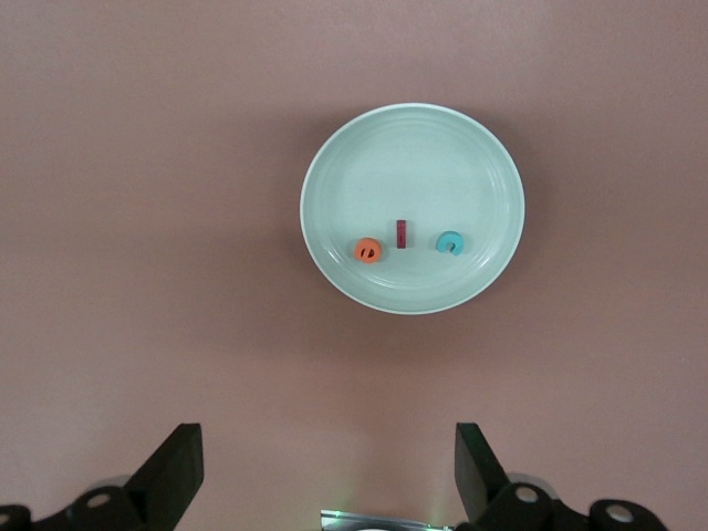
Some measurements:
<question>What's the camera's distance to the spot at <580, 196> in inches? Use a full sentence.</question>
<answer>The depth of the spot at <580, 196> is 15.0 in.</answer>
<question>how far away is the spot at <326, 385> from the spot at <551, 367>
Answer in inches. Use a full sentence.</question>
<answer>The distance of the spot at <551, 367> from the spot at <326, 385> is about 10.0 in.</answer>
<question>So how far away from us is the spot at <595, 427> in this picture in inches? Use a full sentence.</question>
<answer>In camera coordinates, the spot at <595, 427> has a depth of 19.6 in.</answer>
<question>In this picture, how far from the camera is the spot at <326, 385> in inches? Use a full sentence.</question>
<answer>The estimated depth of the spot at <326, 385> from the camera is 20.1 in.</answer>
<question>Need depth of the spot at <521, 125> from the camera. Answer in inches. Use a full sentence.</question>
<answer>The camera is separated from the spot at <521, 125> by 14.1 in.</answer>
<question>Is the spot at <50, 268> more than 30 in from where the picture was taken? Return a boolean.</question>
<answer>false</answer>
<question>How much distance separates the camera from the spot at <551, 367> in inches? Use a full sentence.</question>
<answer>The distance from the camera to the spot at <551, 367> is 18.4 in.</answer>
